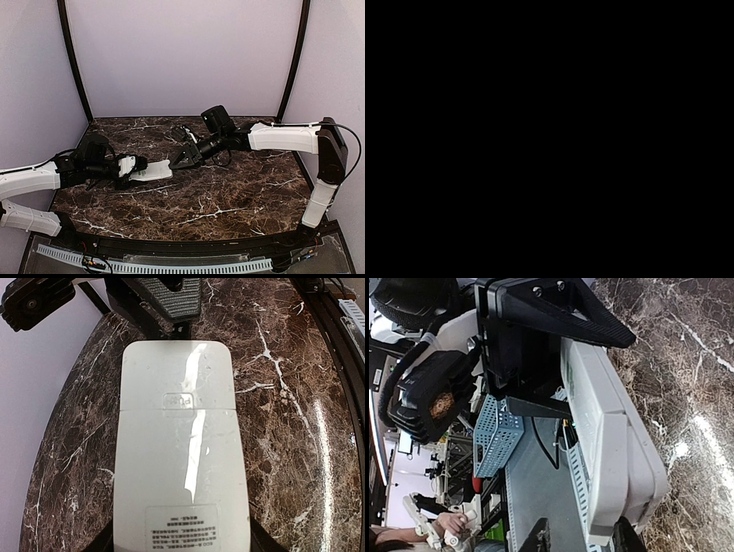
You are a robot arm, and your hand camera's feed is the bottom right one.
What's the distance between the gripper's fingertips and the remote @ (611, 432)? Around 0.039 m
